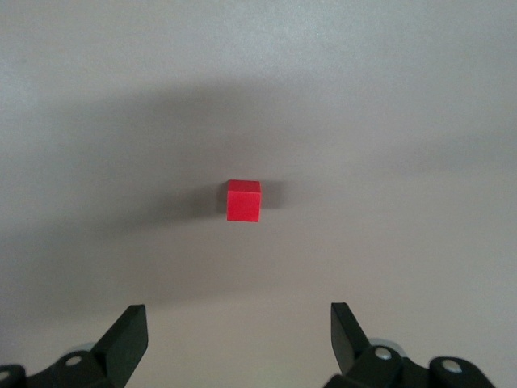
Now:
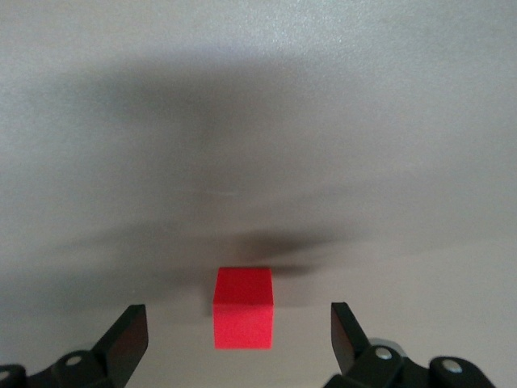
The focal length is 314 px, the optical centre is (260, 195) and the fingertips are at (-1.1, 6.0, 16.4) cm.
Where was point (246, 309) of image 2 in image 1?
[246, 194]
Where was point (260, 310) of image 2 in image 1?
[253, 195]
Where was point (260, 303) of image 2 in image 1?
[254, 191]
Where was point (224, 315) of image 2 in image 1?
[233, 198]
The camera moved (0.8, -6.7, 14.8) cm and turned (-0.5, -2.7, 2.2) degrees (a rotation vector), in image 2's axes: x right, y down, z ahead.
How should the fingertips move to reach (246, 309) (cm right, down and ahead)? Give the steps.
Match in image 1: (246, 194)
Lens distortion: small
With the camera's turn undone = (246, 194) rotated by (0.5, 2.7, -2.2) degrees = (261, 192)
Shift in y = 192 - 309 = -117 px
Pixels from centre = 192 - 195 = -3 px
Depth = (focal length · move down - pixels from centre · move ahead) / shift = (314 · (-6.7) - (-3) · 14.8) / (-117) = (-2103.8 - (-44.4)) / (-117) = -2059.4 / (-117) = 17.6 cm
Right of the camera = (x - centre x) · depth / focal length = (246 - 260) · 17.6 / 314 = -0.8 cm
Down from the camera = (y - centre y) · depth / focal length = (309 - 195) · 17.6 / 314 = 6.4 cm
From the fingertips = (right, down, depth) - fingertips = (-0.8, 6.4, 17.6) - (-1.1, 6.0, 16.4) = (0.3, 0.4, 1.2) cm
Between the fingers? maybe
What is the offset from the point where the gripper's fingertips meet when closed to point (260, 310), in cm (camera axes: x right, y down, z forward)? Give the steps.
Match in image 1: (253, 195)
Lens distortion: small
With the camera's turn undone = (253, 195) rotated by (0.5, 2.7, -2.2) degrees = (268, 192)
Shift in y = 192 - 310 = -118 px
Pixels from centre = 192 - 195 = -3 px
Depth = (focal length · move down - pixels from centre · move ahead) / shift = (314 · (-6.7) - (-3) · 14.8) / (-118) = (-2103.8 - (-44.4)) / (-118) = -2059.4 / (-118) = 17.5 cm
Right of the camera = (x - centre x) · depth / focal length = (260 - 260) · 17.5 / 314 = 0.0 cm
Down from the camera = (y - centre y) · depth / focal length = (310 - 195) · 17.5 / 314 = 6.4 cm
From the fingertips = (right, down, depth) - fingertips = (0.0, 6.4, 17.5) - (-1.1, 6.0, 16.4) = (1.1, 0.4, 1.1) cm
Between the fingers? maybe
